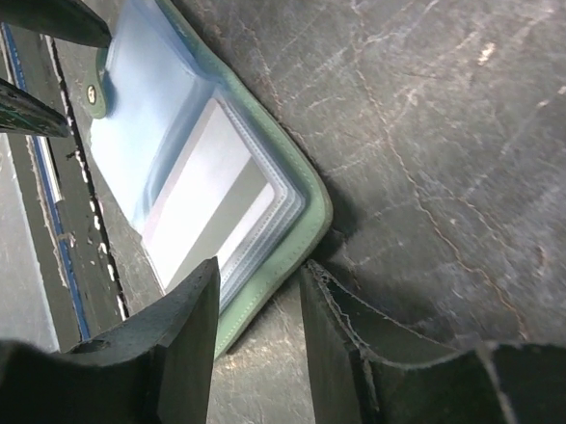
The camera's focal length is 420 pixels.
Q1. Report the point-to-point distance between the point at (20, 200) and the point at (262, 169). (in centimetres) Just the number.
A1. 29.8

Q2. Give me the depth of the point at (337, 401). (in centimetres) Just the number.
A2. 7.5

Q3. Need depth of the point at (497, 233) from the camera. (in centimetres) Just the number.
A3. 11.2

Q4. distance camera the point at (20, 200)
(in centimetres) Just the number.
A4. 34.8

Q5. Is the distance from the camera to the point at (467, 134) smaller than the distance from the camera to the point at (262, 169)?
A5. Yep.

